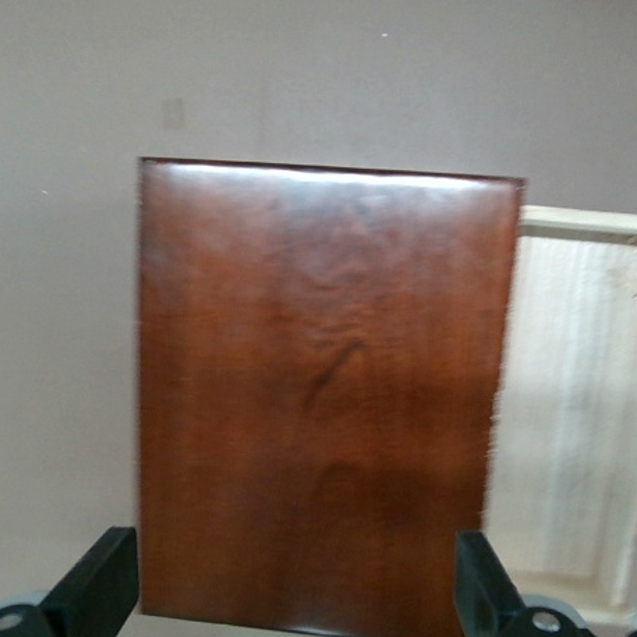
the open drawer at pixel <591, 432> depth value - 46 centimeters
the open drawer at pixel <591, 432> left-right relation to gripper - Right
